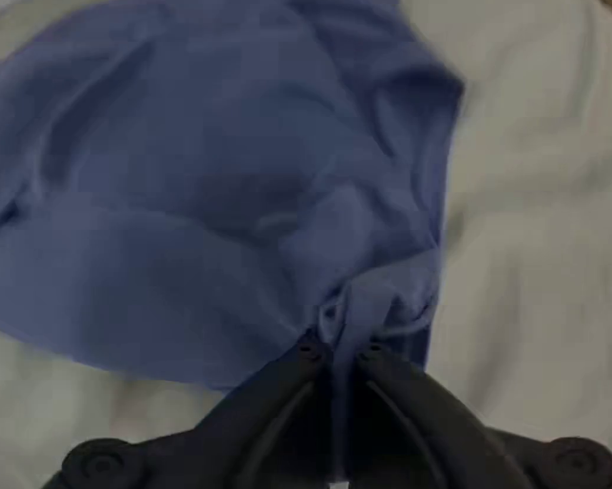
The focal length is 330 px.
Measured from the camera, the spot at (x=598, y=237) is 12.2 cm away.
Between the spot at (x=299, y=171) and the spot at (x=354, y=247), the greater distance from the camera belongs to the spot at (x=299, y=171).
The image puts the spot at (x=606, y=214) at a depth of 12.5 cm.
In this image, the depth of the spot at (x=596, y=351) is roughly 10.5 cm.
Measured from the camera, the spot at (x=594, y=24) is 18.0 cm away.
